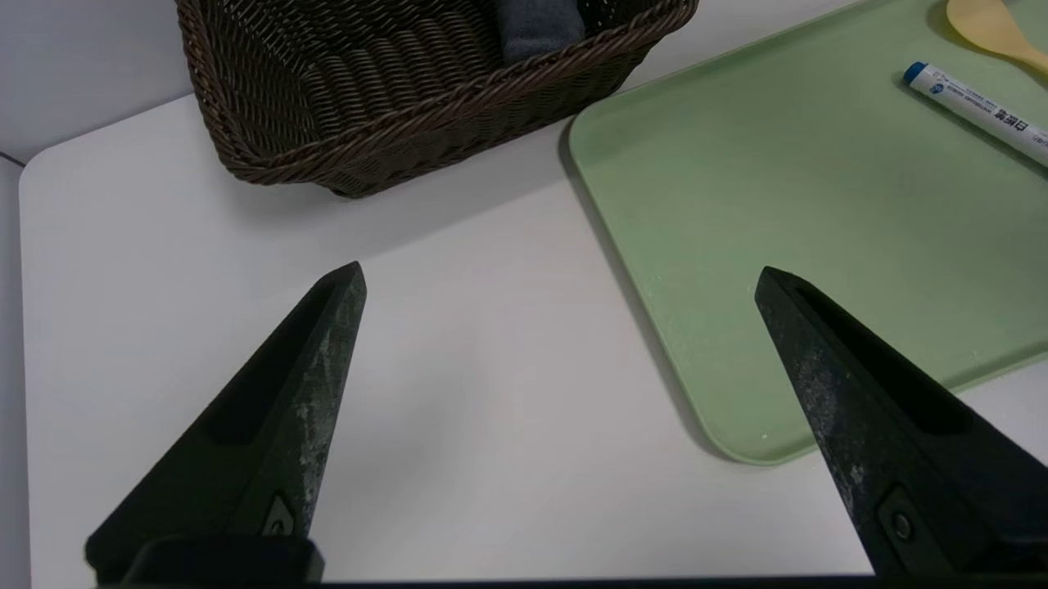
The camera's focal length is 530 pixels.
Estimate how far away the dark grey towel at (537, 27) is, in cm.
36.2
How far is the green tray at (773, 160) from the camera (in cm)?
35.1
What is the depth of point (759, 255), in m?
0.344
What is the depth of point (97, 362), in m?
0.377
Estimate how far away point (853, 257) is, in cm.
33.6
